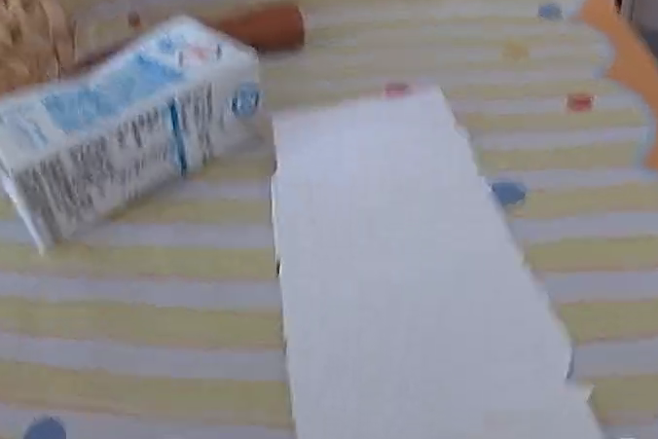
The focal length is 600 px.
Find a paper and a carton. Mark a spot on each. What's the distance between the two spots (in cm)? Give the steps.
Paper: at (420, 313), depth ≈ 17.9 cm
Carton: at (127, 133), depth ≈ 19.4 cm
Difference across the image ≈ 12.1 cm
Depth difference = 19.4 − 17.9 = 1.5 cm
Distance = √(difference across the image² + depth difference²) = √(12.1² + 1.5²) = 12.2 cm
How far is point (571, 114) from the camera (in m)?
0.24
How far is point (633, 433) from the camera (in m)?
0.15
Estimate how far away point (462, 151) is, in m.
0.23
